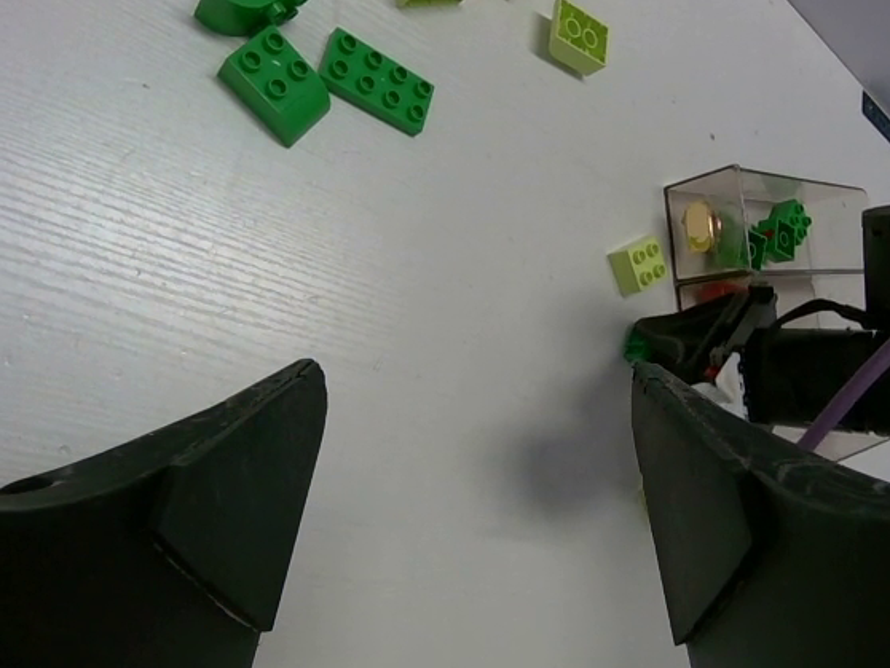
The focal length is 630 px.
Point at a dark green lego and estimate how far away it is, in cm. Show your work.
Pixel: (267, 75)
Endpoints: (252, 109), (304, 59)
Size in the image = sqrt((304 - 252)^2 + (109 - 59)^2) = 72 px
Real size ≈ 3.5 cm
Distance = focal length * real size / size in the image = 630 * 3.5 / 72 = 30.6 cm
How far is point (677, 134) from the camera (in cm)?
51.8
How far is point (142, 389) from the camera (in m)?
0.27
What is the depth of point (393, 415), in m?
0.34
